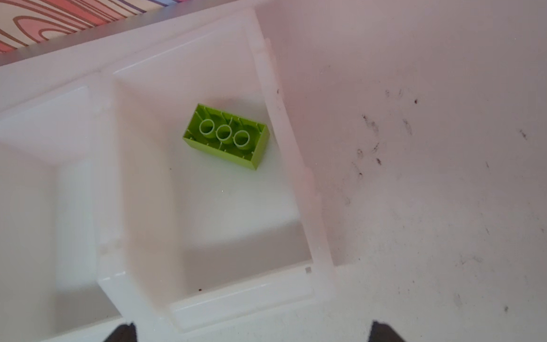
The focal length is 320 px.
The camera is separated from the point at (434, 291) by 21.8 centimetres.
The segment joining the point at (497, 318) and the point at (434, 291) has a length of 3.6 centimetres.
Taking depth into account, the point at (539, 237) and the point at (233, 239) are 20.3 centimetres apart.
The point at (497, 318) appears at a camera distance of 20.9 centimetres.
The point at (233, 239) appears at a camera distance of 24.6 centimetres.
